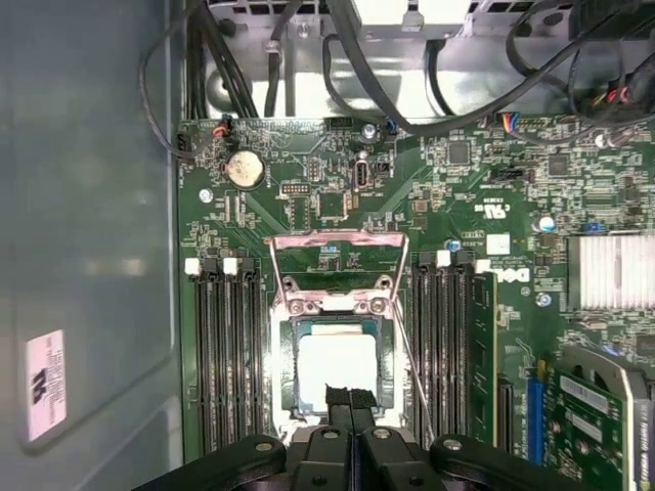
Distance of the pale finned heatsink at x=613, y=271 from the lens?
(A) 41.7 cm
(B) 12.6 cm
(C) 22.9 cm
(C)
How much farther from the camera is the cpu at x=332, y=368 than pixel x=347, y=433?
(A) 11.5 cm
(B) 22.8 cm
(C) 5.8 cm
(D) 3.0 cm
(A)
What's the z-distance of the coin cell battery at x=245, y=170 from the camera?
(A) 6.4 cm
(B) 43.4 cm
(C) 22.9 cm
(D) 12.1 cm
(C)
